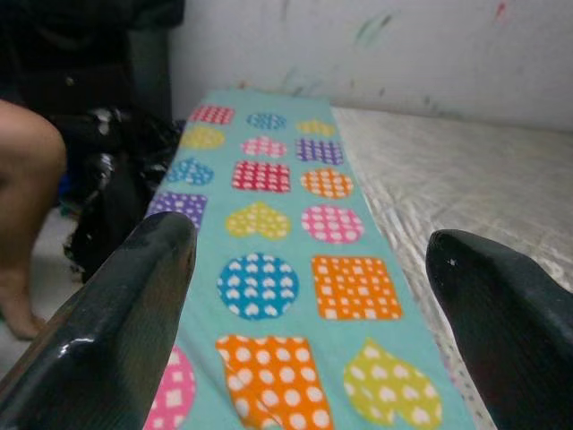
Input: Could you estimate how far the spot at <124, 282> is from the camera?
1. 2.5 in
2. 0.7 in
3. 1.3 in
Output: 1. 2.5 in
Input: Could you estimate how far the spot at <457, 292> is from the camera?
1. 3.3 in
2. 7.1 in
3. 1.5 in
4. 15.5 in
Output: 1. 3.3 in
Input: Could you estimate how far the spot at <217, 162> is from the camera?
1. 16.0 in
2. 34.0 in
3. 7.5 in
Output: 2. 34.0 in
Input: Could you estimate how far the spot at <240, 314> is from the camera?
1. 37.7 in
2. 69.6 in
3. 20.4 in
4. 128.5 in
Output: 3. 20.4 in
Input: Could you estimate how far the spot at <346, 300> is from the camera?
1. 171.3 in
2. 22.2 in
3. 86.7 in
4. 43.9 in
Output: 2. 22.2 in
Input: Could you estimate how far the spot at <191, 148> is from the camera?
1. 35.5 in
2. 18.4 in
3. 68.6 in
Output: 1. 35.5 in
